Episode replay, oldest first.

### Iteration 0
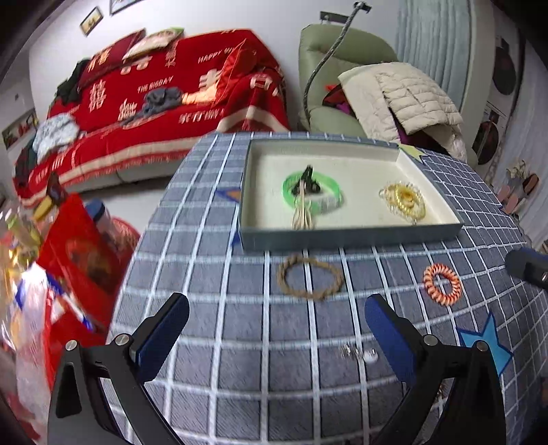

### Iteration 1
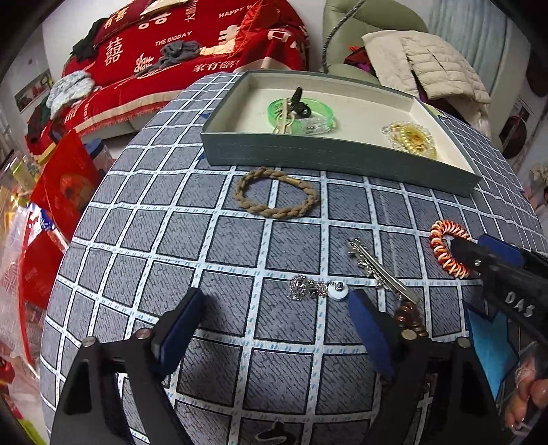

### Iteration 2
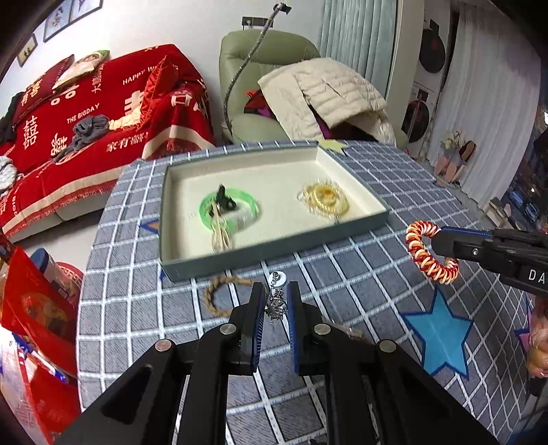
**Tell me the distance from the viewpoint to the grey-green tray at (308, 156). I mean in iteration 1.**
approx. 6.4 inches

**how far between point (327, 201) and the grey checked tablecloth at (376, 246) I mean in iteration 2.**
approx. 3.7 inches

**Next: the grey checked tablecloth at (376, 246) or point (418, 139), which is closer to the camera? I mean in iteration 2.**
the grey checked tablecloth at (376, 246)

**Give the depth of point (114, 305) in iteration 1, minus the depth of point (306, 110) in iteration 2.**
-21.0 inches

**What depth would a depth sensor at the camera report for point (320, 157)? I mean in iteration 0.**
approx. 13.7 inches

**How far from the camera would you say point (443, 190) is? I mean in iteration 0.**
approx. 12.2 inches

